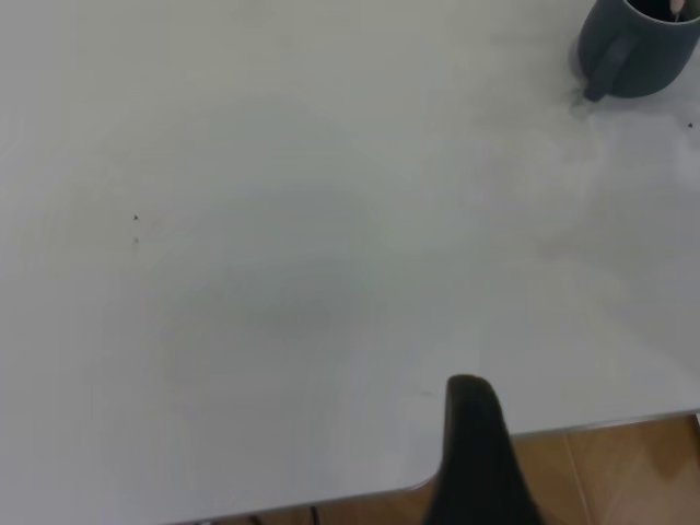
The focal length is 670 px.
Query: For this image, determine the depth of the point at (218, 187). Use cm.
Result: 55.1 cm
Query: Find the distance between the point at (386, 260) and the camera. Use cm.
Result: 52.3 cm
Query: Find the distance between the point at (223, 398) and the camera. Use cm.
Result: 47.4 cm
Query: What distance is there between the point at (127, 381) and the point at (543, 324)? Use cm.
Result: 30.5 cm
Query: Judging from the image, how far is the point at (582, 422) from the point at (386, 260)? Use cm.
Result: 18.3 cm
